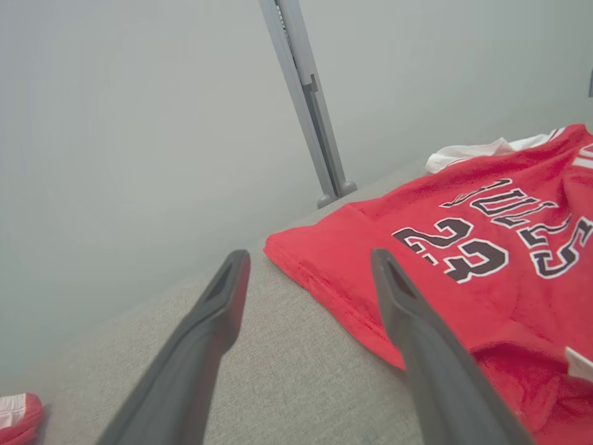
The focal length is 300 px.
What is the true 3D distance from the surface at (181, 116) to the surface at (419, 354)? I get 0.601 m.
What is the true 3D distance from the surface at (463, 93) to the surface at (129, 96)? I get 0.763 m.
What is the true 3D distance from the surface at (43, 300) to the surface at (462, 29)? I get 1.081 m.
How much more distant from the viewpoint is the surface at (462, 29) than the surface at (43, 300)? Around 0.096 m deeper.
